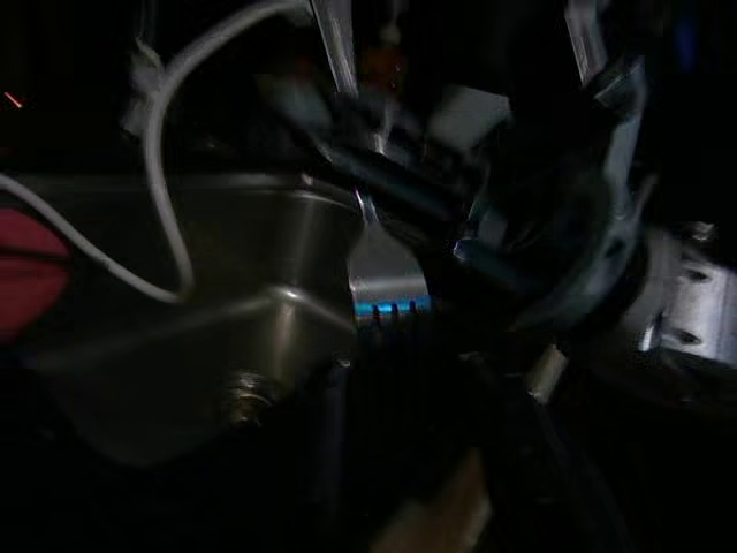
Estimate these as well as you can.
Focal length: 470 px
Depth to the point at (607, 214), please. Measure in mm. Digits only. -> 143
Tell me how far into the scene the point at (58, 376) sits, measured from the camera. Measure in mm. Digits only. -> 444
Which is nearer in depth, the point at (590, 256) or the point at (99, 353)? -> point at (590, 256)
